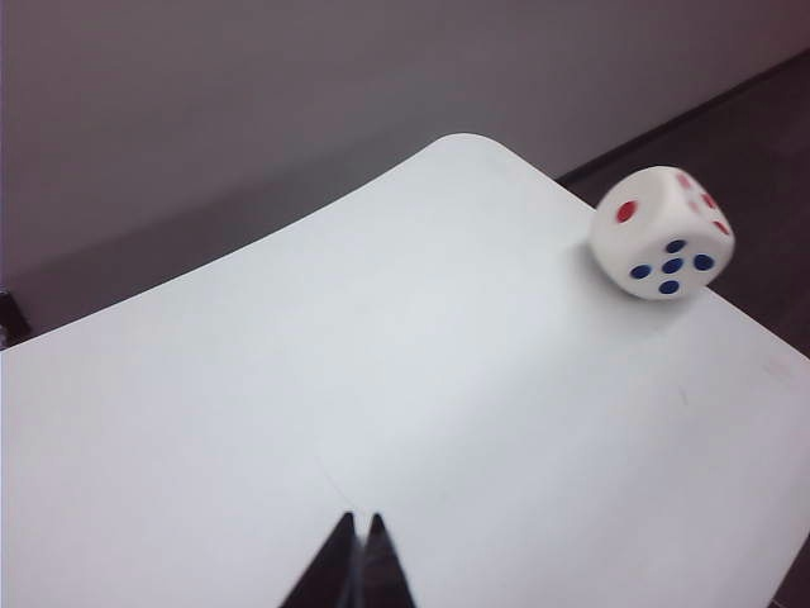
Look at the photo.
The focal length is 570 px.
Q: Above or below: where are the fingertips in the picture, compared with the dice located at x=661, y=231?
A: below
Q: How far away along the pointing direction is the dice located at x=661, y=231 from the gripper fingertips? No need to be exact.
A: 34 cm
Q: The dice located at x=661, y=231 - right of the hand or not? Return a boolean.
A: true
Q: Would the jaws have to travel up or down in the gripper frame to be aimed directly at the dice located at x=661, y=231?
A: down
